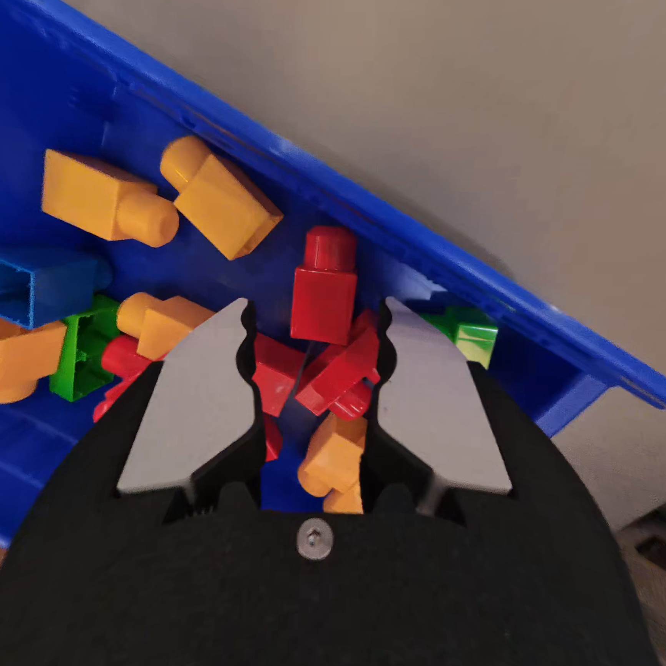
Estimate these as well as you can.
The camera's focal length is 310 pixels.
Does pixel column 153, row 345 or pixel column 458, row 366 sit farther from the camera?

pixel column 153, row 345

checking depth order, pixel column 377, row 96 or pixel column 443, row 408 nearer the camera?

pixel column 443, row 408

Camera-to-pixel column 30, row 461 range? Give it in millimeters. Just the number.

167

